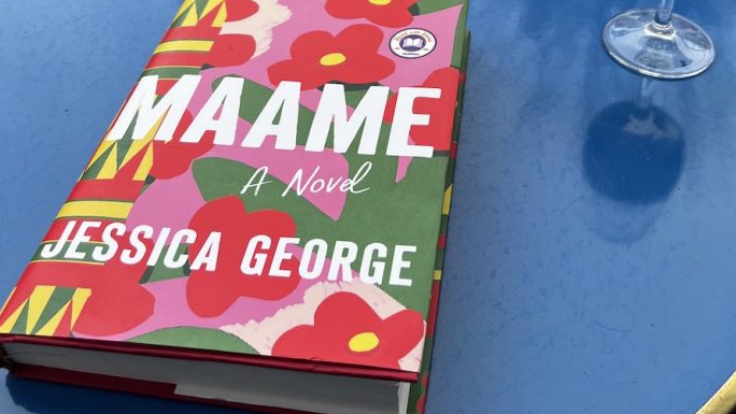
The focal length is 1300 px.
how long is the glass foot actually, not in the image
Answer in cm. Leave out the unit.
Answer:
5.9
